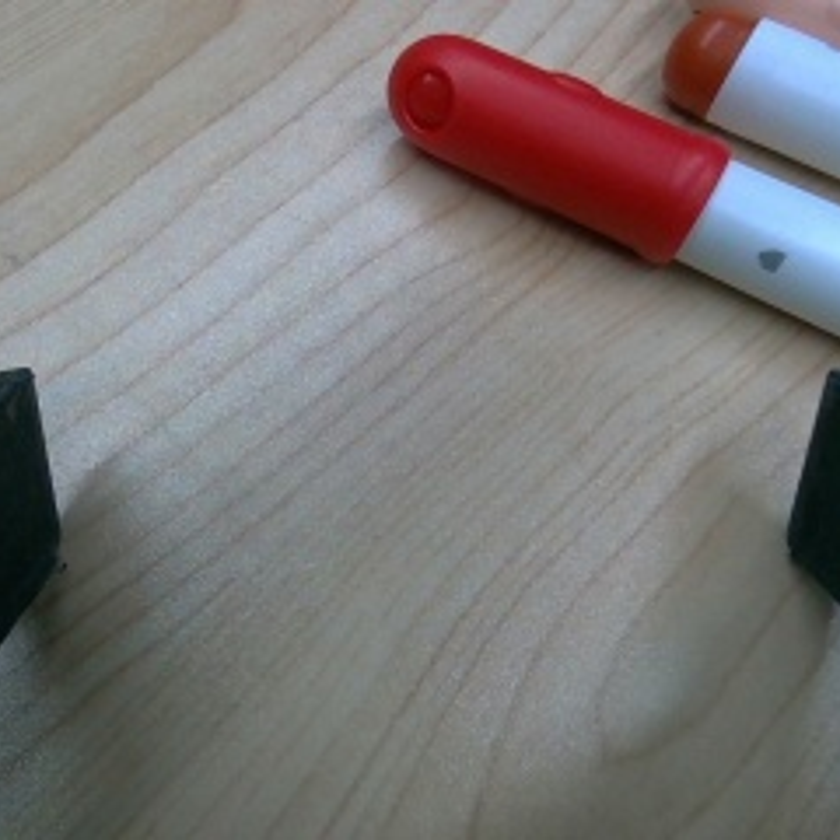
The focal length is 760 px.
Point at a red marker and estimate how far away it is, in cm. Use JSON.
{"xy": [519, 124], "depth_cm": 10.2}
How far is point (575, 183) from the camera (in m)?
0.102
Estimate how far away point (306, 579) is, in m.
0.094
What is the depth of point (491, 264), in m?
0.111
